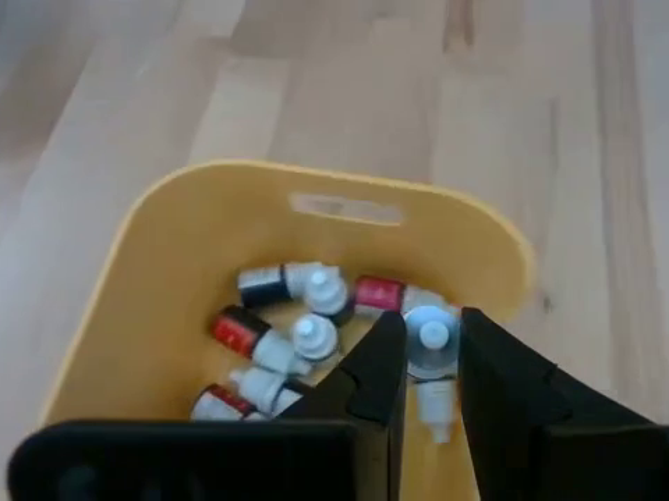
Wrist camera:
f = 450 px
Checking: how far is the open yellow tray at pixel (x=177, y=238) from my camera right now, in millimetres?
About 191 millimetres

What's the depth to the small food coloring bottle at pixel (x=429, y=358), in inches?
About 3.9 inches

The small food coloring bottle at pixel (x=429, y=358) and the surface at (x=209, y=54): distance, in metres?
About 0.279 metres

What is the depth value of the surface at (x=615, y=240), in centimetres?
About 22.3 centimetres

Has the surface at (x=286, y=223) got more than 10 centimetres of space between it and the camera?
Yes

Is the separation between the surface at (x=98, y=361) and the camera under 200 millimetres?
Yes

